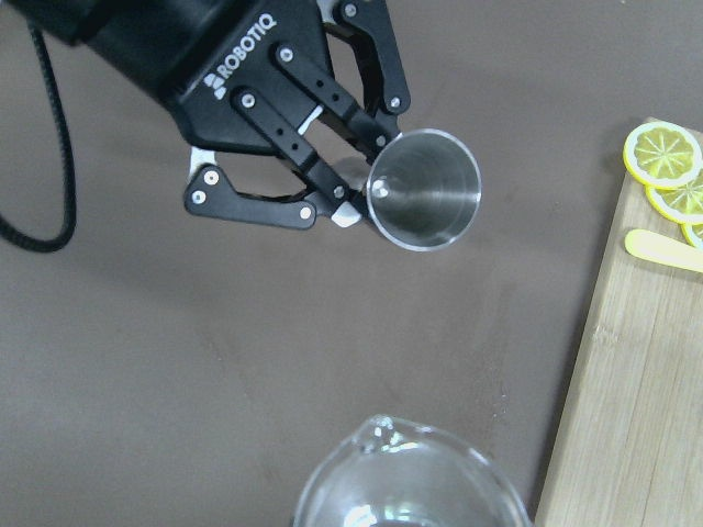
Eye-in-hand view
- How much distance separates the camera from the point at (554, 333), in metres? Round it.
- Looks like 0.39 m.
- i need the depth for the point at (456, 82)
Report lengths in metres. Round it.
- I'd estimate 0.44 m.
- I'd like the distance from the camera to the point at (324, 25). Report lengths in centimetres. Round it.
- 21 cm from the camera.
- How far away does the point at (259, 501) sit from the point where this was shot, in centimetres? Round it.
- It's about 37 cm away.
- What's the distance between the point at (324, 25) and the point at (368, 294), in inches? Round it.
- About 9 in apart.
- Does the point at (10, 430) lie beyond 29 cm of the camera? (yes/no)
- yes
